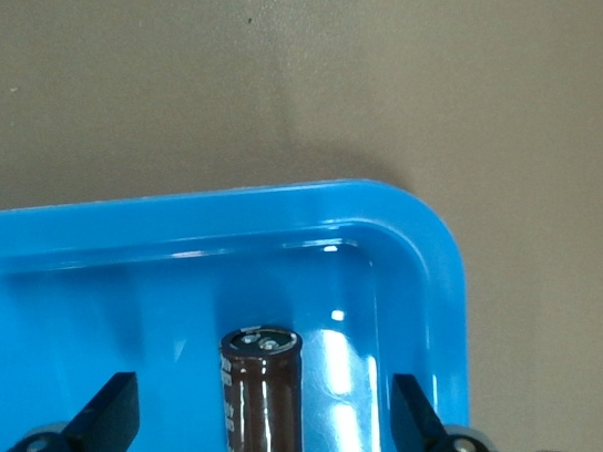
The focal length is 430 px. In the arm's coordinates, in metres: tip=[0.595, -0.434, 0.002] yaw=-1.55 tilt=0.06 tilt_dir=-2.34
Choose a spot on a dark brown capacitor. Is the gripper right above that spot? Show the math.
Dark brown capacitor: pixel (259, 355)
Spot straight below the gripper: (264, 397)
Offset right in the picture ≈ 0.000 m
Offset up in the picture ≈ 0.025 m
Picture right, in the arm's axes = (cos(yaw), sin(yaw)) = (cos(-1.55), sin(-1.55)) = (0.021, -1.000)
Picture up, in the arm's axes = (-sin(yaw), cos(yaw)) = (1.000, 0.021)
Move = offset right × picture right + offset up × picture up = 0.000 × (0.021, -1.000) + 0.025 × (1.000, 0.021) = (0.025, 0.001) m
Target = tip + move = (0.595, -0.434) + (0.025, 0.001) = (0.620, -0.433) m
Distance to move = √(0.025² + 0.001²) = 0.025 m
Lined up (within 0.02 m)? 0.025 ≥ 0.02, so no
